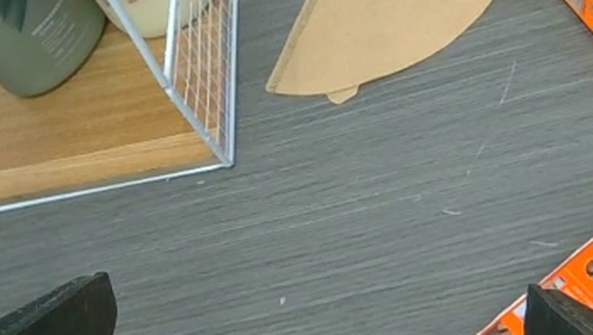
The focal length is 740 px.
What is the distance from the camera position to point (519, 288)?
338mm

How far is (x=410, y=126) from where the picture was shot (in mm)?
399

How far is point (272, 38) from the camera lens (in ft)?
1.512

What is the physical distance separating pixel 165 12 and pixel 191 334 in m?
0.194

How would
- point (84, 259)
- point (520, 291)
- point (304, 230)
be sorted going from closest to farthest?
point (520, 291) < point (304, 230) < point (84, 259)

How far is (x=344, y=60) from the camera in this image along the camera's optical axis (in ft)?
1.425

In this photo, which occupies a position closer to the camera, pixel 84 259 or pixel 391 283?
pixel 391 283

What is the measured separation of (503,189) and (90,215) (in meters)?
0.236

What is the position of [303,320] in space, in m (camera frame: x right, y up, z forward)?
(0.004, -0.076, 0.362)

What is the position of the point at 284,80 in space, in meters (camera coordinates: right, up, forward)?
(-0.007, 0.050, 0.440)

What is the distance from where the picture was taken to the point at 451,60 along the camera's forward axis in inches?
16.26

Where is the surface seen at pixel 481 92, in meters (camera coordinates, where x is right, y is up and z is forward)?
(0.100, 0.040, 0.397)

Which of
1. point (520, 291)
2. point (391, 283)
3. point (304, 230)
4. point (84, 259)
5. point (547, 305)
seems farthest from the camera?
point (84, 259)

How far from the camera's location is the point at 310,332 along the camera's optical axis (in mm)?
358

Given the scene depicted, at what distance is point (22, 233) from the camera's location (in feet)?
1.455

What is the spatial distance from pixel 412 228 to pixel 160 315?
14.0cm

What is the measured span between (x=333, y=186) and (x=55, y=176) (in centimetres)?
17.0

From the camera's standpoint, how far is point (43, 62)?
454 millimetres

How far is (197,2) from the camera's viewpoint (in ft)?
1.505

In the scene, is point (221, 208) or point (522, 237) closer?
point (522, 237)

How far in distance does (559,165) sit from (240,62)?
201 millimetres

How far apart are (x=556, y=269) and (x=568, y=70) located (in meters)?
0.125
